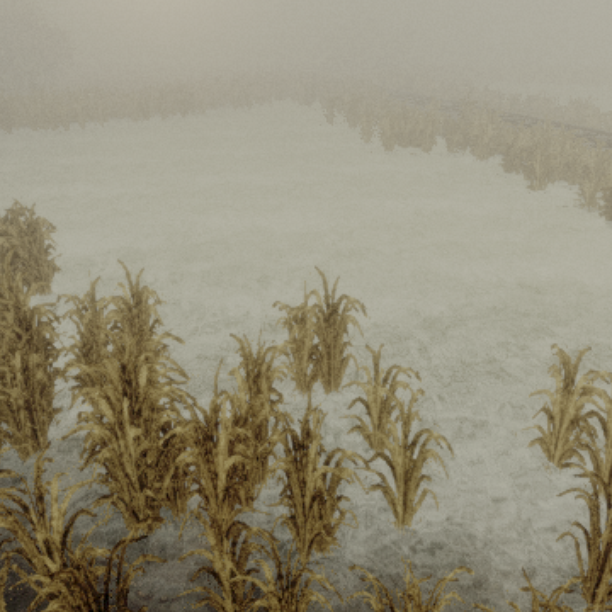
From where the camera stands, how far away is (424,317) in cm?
976

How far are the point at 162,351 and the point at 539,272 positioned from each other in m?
8.24

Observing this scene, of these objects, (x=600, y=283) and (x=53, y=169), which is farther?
(x=53, y=169)

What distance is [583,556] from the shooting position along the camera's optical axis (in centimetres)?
504

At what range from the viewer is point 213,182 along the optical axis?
1936 centimetres

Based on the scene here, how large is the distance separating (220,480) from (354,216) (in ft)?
38.3

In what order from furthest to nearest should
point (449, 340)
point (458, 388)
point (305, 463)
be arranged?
point (449, 340), point (458, 388), point (305, 463)

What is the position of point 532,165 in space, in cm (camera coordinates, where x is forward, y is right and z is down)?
(1721, 750, -463)

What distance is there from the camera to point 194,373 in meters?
8.29

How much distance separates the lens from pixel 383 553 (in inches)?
205

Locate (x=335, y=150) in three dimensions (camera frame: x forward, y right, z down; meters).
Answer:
(24.41, 1.43, -7.08)

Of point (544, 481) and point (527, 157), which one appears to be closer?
point (544, 481)

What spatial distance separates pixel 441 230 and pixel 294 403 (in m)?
8.51

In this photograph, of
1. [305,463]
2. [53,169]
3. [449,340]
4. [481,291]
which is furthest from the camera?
[53,169]

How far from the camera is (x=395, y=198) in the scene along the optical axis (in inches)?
680

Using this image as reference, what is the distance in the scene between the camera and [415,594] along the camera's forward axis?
3.21 m

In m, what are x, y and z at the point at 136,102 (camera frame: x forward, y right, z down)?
(30.77, -9.27, -11.35)

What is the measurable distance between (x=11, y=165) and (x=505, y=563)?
22.9 m

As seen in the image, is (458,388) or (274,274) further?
(274,274)

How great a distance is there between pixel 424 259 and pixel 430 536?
26.2 ft
